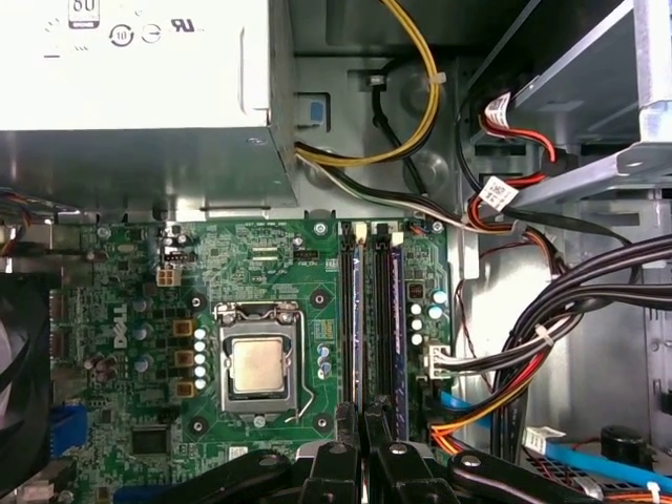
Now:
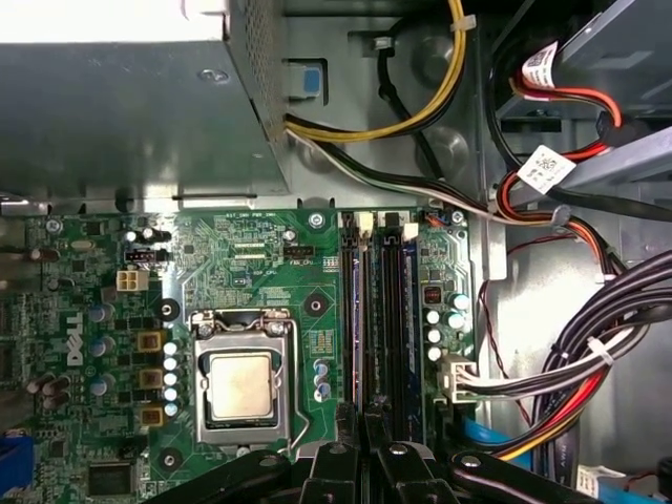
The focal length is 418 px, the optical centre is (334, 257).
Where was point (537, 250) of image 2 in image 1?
[506, 254]
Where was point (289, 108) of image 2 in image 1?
[298, 136]
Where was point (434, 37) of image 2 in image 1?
[419, 74]
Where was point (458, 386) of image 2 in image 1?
[435, 365]
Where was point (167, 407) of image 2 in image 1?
[197, 382]
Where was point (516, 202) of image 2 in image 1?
[483, 215]
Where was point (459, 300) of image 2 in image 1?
[438, 296]
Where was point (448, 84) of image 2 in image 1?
[426, 124]
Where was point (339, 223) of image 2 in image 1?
[339, 231]
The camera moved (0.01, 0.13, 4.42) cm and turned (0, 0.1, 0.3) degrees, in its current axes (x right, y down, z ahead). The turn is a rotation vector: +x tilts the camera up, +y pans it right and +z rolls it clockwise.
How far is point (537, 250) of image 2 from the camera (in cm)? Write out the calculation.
Same point in image 1: (506, 254)
Lens distortion: small
Without the rotation = (506, 254) rotated by (0, -0.1, -0.3) degrees = (505, 253)
Parallax in x = 505 - 537 = -32 px
Pixels from centre = 505 - 334 = 171 px
Depth = (focal length · move right - pixels from centre · move ahead) / parallax = (418 · 0.01 - 171 · 4.42) / (-32) = (4.18 - 755.82) / (-32) = -751.64 / (-32) = 23.5 cm
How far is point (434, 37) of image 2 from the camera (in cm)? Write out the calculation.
Same point in image 1: (419, 74)
Lens distortion: small
Without the rotation = (419, 74) rotated by (0, -0.1, -0.3) degrees = (417, 74)
Parallax in y = 74 - 37 = 37 px
Pixels from centre = 74 - 257 = -183 px
Depth = (focal length · move down - pixels from centre · move ahead) / parallax = (418 · 0.13 - (-183) · 4.42) / 37 = (54.34 - (-808.86)) / 37 = 863.2 / 37 = 23.3 cm
